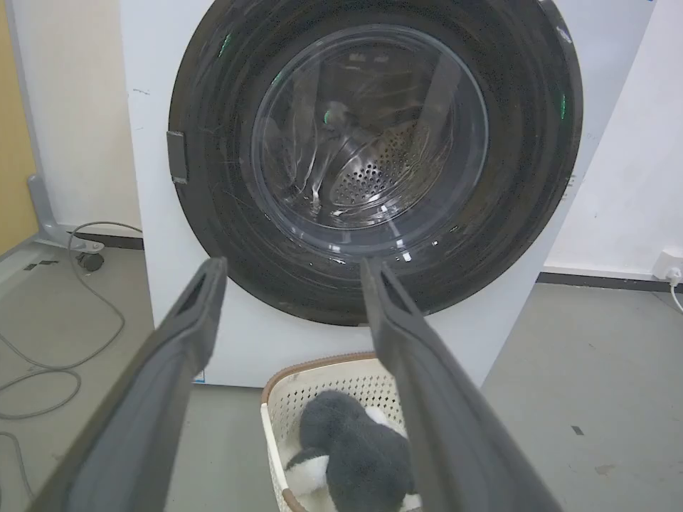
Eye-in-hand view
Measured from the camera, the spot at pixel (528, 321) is 41.2 inches away.
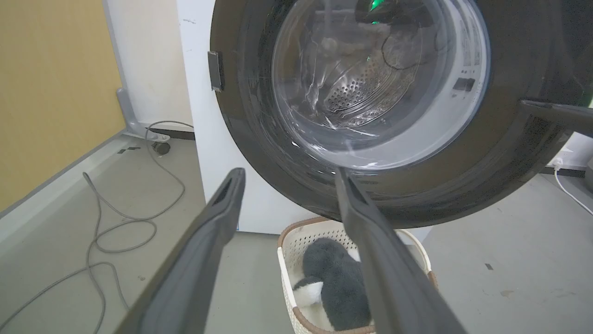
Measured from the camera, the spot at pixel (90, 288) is 20.0 inches away.
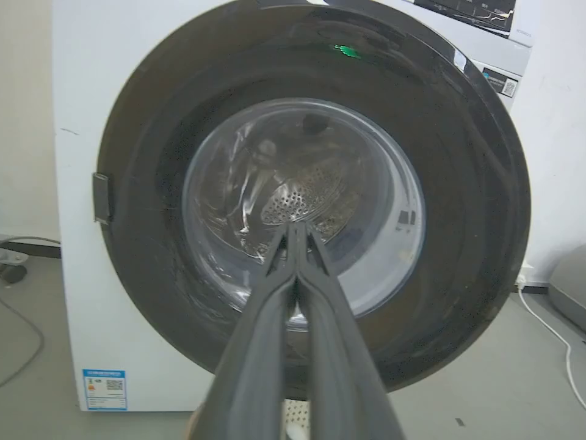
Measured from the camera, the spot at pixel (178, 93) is 13.1 inches away.
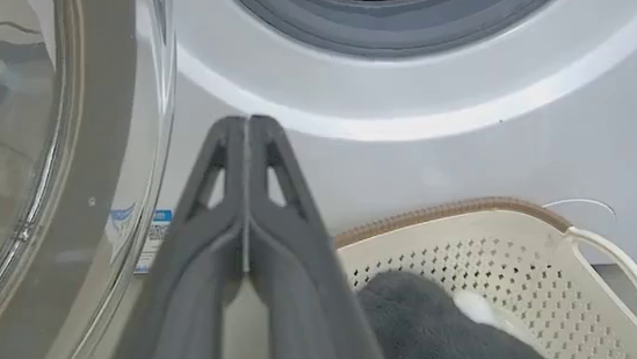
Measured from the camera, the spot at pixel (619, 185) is 23.7 inches away.
